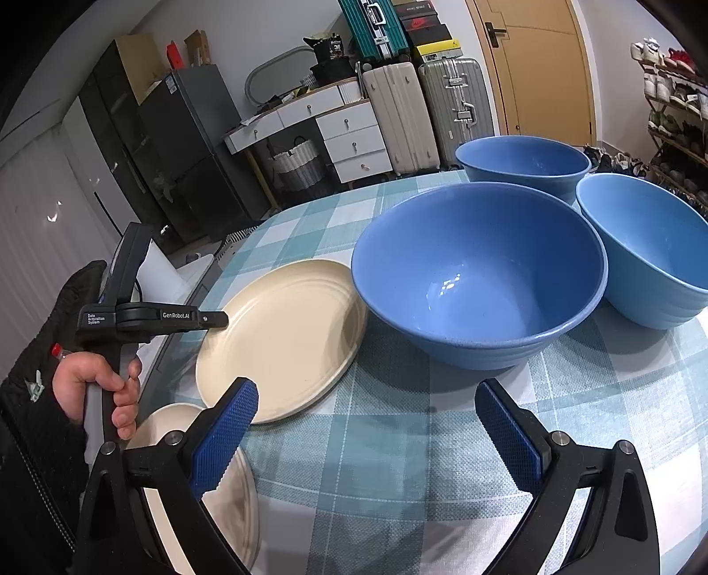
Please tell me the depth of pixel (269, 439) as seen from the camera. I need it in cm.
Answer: About 19.5 cm from the camera.
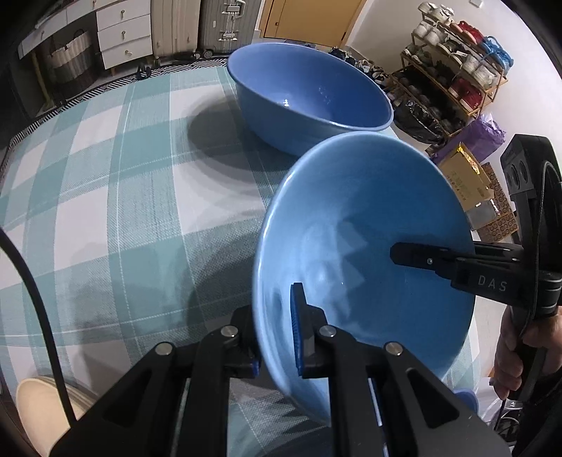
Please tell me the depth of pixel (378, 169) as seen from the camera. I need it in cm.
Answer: About 14.2 cm from the camera.
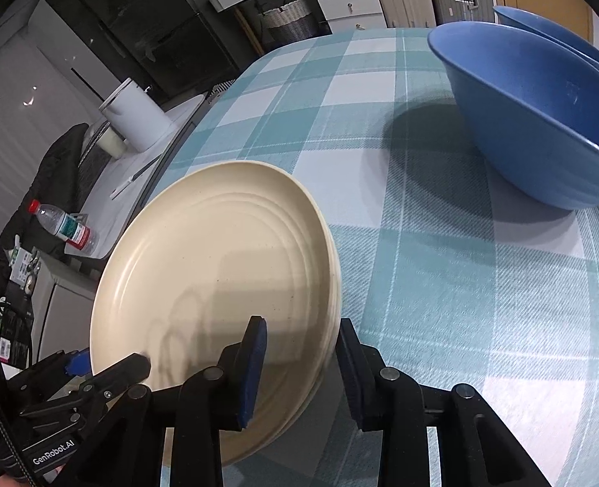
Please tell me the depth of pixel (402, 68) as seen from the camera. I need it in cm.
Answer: About 23.8 cm from the camera.
